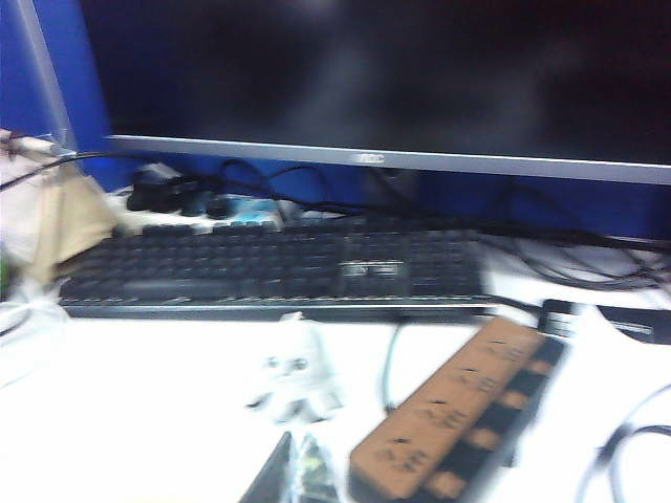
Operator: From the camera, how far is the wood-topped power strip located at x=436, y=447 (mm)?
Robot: 291 mm or so.
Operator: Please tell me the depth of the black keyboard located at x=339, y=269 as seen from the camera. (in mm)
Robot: That's 474 mm.
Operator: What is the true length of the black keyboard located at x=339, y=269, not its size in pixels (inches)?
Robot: around 16.3 in
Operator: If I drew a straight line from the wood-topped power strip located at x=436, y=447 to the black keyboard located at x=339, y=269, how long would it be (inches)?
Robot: roughly 8.6 in
